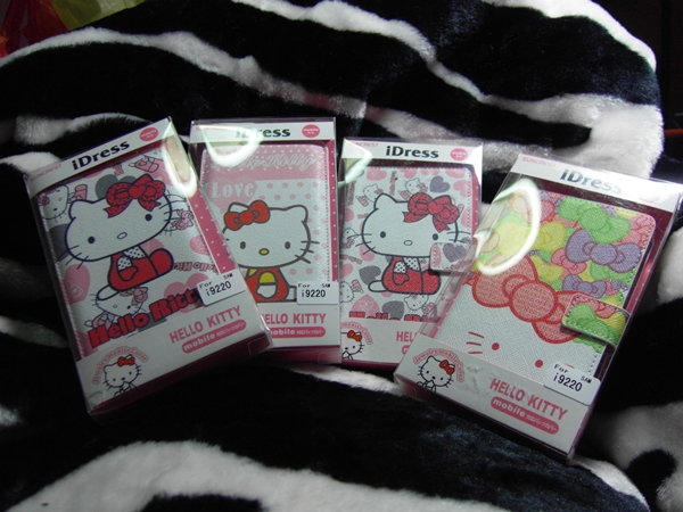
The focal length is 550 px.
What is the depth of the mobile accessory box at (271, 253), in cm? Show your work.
Endpoints: (271, 119), (277, 356)
Real span ≈ 16.1 cm
Span in the image = √((277 − 271)² + (356 − 119)²) = 237 px
Distance = focal length × real span ÷ span in the image = 550 × 16.1 ÷ 237 = 37.4 cm
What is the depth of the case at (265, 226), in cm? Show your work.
Endpoints: (275, 118), (281, 358)
Real span ≈ 16.4 cm
Span in the image = √((281 − 275)² + (358 − 118)²) = 240 px
Distance = focal length × real span ÷ span in the image = 550 × 16.4 ÷ 240 = 37.6 cm
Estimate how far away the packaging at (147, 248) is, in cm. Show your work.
Endpoints: (90, 150), (180, 379)
Real span ≈ 15.9 cm
Span in the image = √((180 − 90)² + (379 − 150)²) = 246 px
Distance = focal length × real span ÷ span in the image = 550 × 15.9 ÷ 246 = 35.5 cm
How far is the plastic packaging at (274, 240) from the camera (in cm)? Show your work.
Endpoints: (272, 119), (278, 356)
Real span ≈ 16.2 cm
Span in the image = √((278 − 272)² + (356 − 119)²) = 237 px
Distance = focal length × real span ÷ span in the image = 550 × 16.2 ÷ 237 = 37.6 cm
